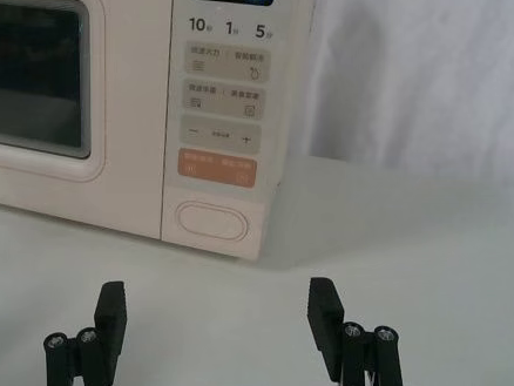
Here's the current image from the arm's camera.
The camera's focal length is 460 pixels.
[request] what is distance of the wide cream pill button to the camera
[reply] 358mm
[request] I'm curious how long the wide cream pill button is.
[reply] 57mm
